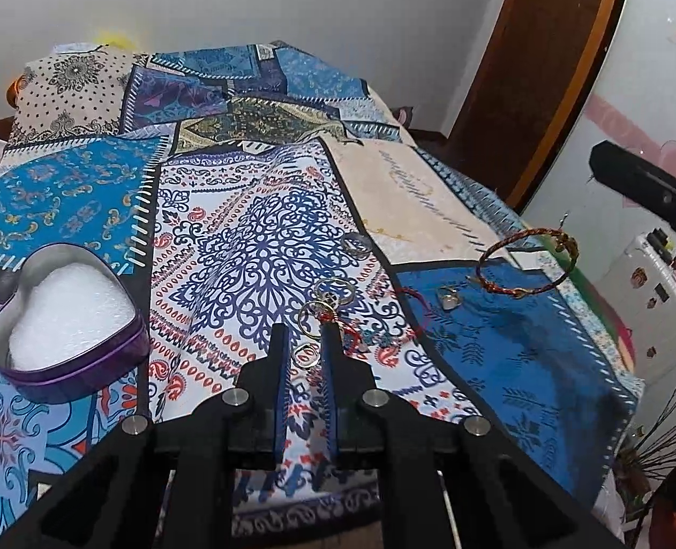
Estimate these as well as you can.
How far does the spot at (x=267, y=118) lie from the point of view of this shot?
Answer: 43.4cm
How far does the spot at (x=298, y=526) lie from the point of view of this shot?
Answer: 9.3cm
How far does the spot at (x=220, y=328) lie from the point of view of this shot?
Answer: 15.4cm
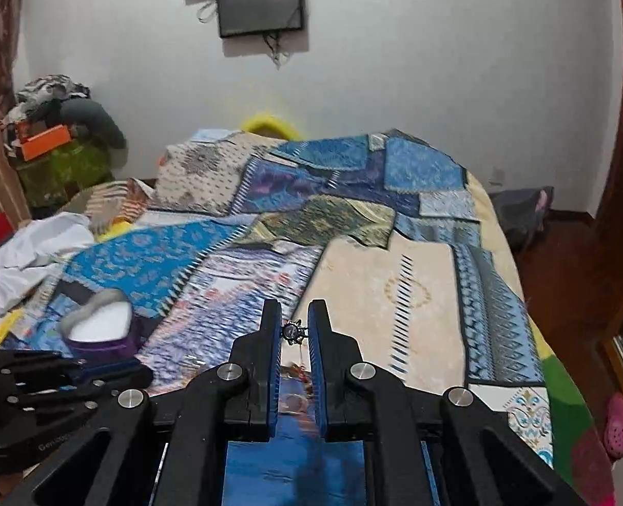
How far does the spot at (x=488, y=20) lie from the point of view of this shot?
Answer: 102.4cm
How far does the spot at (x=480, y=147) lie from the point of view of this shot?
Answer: 142.5cm
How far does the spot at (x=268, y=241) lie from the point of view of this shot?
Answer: 44.1cm
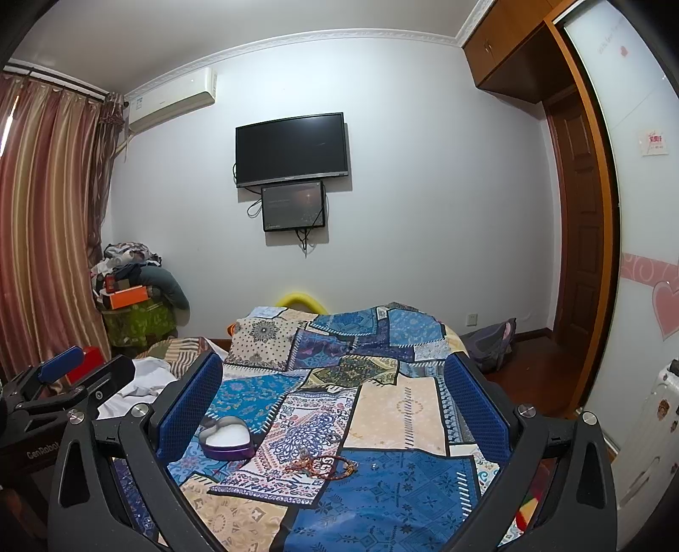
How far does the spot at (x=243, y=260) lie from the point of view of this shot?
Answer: 172.0cm
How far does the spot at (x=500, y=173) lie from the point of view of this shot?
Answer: 149.9cm
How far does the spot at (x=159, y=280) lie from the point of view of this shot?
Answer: 153.5cm
